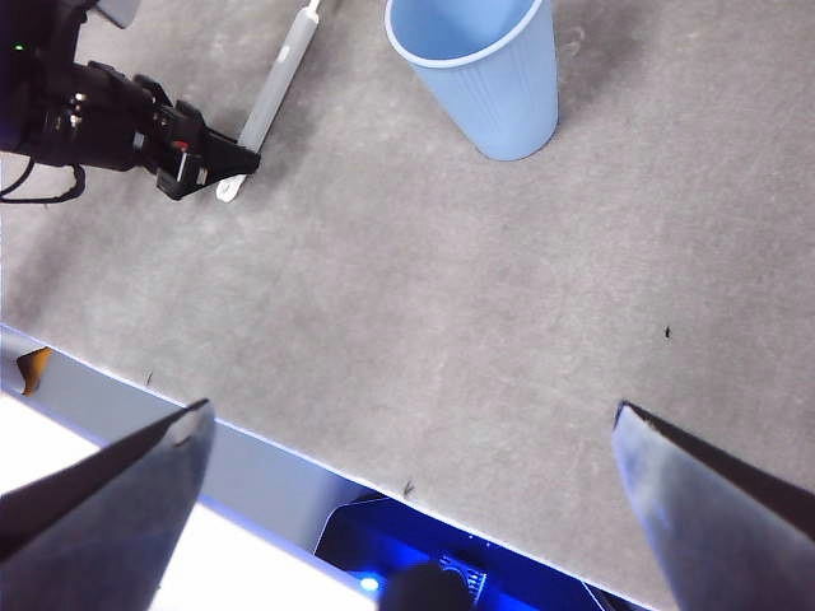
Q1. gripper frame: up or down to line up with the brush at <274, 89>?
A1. Move up.

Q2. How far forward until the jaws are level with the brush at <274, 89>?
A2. The brush at <274, 89>: 36.6 cm.

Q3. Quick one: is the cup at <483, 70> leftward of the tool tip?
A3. no

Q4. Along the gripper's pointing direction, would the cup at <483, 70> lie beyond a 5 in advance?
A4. yes

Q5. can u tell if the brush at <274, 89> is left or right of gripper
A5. Left, that's it.

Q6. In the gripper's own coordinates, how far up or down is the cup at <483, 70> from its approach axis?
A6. It's 7.7 cm up in the gripper's frame.

